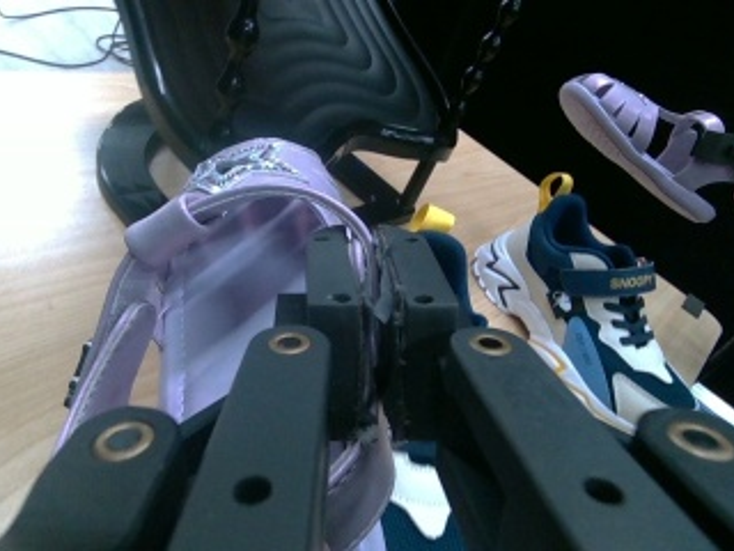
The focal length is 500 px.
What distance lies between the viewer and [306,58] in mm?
361

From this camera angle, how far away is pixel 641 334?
1.301 feet

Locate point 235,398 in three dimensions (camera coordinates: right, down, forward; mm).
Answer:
(-17, 16, 64)

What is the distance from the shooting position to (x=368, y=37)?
0.425 m

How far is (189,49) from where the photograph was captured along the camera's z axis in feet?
0.956

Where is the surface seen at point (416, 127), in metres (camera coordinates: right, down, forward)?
(0.039, -0.121, 0.409)

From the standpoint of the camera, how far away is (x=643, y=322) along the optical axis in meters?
0.404

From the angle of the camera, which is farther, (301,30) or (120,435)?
(301,30)

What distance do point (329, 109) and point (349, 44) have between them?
8.8 cm

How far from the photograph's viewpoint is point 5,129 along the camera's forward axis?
0.375m

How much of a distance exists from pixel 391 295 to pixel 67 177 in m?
0.365

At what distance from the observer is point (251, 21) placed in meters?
0.228

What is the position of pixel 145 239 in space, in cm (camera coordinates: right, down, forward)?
(-5.4, -0.9, 11.7)

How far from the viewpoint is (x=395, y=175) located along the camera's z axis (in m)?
0.573

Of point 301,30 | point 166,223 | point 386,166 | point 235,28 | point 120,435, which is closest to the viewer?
point 120,435

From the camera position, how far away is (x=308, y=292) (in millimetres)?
88

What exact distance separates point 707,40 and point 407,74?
1016mm

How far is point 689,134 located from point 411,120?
0.780 feet

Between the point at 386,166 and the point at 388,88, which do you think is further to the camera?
the point at 386,166

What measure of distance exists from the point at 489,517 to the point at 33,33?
2.259 metres

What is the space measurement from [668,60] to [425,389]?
4.451 ft

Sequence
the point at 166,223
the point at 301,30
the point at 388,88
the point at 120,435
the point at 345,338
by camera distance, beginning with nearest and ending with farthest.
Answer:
the point at 120,435, the point at 345,338, the point at 166,223, the point at 301,30, the point at 388,88

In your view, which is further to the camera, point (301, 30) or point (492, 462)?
point (301, 30)
